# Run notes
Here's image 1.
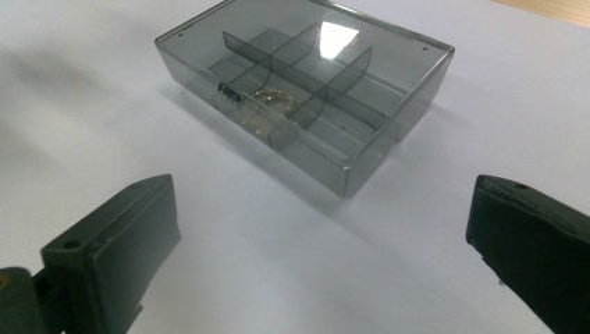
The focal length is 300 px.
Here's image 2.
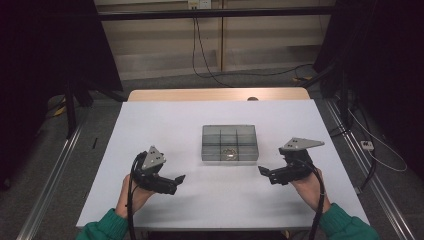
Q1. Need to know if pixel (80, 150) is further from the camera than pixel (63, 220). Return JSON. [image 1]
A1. {"estimate": true}

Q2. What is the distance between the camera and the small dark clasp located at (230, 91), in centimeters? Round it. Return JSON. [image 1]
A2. {"estimate_cm": 20}

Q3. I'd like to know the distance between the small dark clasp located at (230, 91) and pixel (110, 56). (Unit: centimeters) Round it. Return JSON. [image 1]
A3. {"estimate_cm": 19}

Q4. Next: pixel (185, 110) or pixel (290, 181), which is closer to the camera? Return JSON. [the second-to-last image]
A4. {"estimate": "pixel (290, 181)"}

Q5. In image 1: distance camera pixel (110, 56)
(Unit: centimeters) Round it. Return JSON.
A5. {"estimate_cm": 30}

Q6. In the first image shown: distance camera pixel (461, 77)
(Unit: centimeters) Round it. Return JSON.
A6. {"estimate_cm": 25}

